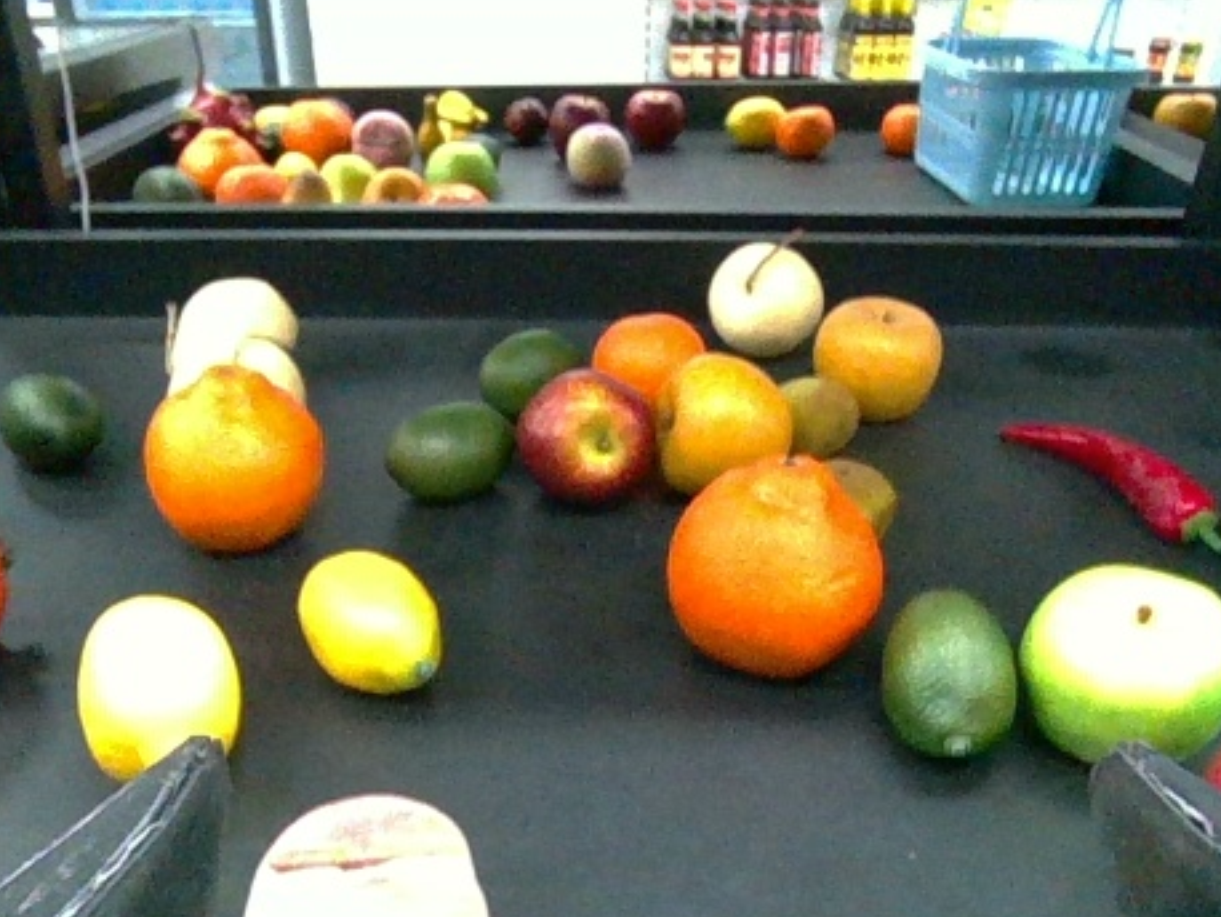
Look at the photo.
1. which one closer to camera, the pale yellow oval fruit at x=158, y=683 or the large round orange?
the pale yellow oval fruit
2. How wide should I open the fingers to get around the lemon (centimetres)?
6.7cm
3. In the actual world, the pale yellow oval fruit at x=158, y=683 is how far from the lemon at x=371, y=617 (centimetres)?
9.8cm
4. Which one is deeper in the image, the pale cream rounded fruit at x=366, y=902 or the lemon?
the lemon
